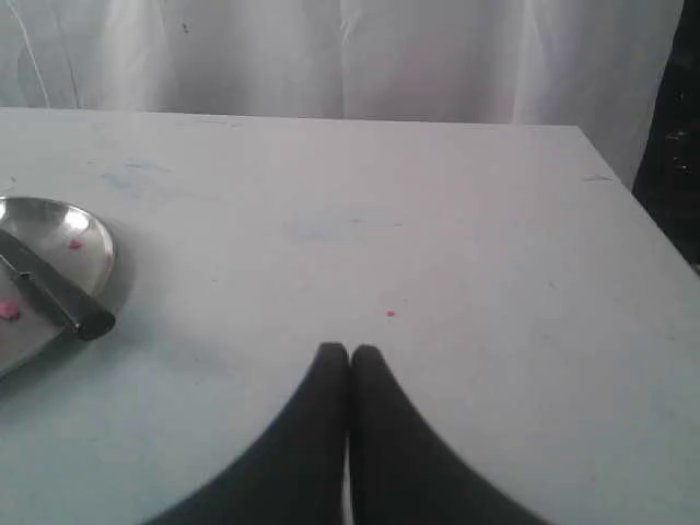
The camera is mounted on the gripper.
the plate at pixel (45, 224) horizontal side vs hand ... left
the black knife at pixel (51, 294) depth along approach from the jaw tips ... 24 centimetres
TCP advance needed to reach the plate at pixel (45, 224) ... 35 centimetres
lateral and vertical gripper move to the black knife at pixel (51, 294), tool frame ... 20 centimetres to the left, 9 centimetres down
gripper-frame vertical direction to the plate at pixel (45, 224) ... down
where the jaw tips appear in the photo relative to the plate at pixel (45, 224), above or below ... below
